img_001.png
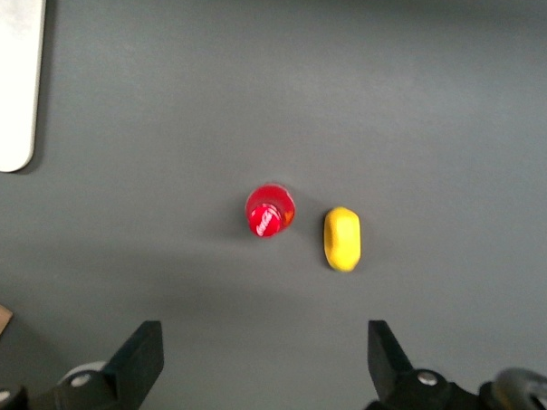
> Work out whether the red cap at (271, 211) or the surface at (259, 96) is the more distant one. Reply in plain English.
Of the red cap at (271, 211) and the surface at (259, 96), the one with the larger depth is the surface at (259, 96).
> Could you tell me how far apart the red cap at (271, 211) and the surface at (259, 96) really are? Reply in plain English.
Going straight from the red cap at (271, 211) to the surface at (259, 96) covers 22.4 centimetres.
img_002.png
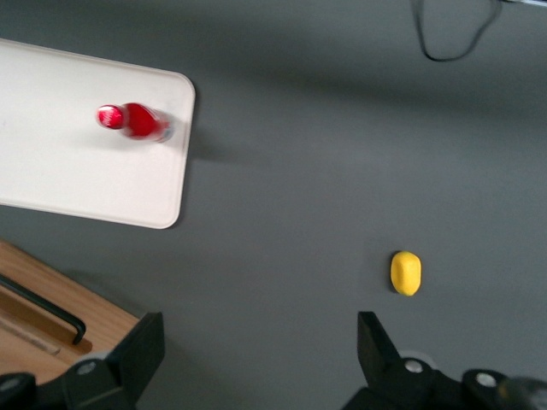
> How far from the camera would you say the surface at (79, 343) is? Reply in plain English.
The picture puts the surface at (79, 343) at a depth of 48.3 centimetres.
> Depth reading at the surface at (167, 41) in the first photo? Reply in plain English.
Measured from the camera, the surface at (167, 41) in the first photo is 45.6 centimetres away.
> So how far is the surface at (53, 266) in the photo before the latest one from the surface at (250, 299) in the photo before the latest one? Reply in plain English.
Going straight from the surface at (53, 266) in the photo before the latest one to the surface at (250, 299) in the photo before the latest one covers 28.0 centimetres.
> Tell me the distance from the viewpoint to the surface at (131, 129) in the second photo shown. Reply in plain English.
Along the camera's viewing axis, the surface at (131, 129) in the second photo shown is 43.0 centimetres out.
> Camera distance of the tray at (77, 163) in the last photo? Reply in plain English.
The distance from the camera to the tray at (77, 163) in the last photo comes out to 56.3 centimetres.
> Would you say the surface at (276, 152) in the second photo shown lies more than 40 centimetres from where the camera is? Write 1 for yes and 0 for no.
1
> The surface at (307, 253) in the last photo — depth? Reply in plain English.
In camera coordinates, the surface at (307, 253) in the last photo has a depth of 61.3 centimetres.
